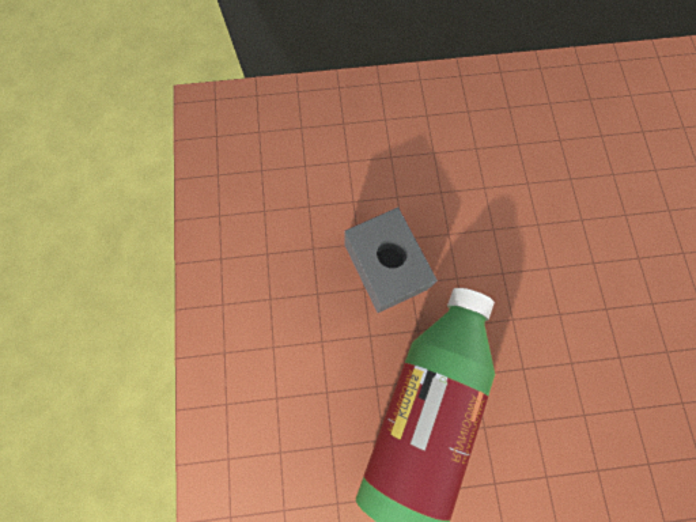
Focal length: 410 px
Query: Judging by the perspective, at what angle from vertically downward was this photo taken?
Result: about 15 degrees
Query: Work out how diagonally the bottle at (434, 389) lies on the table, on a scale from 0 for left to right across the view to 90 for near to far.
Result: about 68 degrees
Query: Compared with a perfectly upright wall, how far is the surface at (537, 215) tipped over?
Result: about 90 degrees
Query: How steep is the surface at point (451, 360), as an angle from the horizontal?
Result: about 12 degrees
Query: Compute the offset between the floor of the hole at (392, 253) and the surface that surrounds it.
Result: about 25mm
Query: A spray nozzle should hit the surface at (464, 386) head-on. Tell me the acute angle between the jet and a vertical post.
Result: about 12 degrees
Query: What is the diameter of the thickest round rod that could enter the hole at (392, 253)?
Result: about 22mm
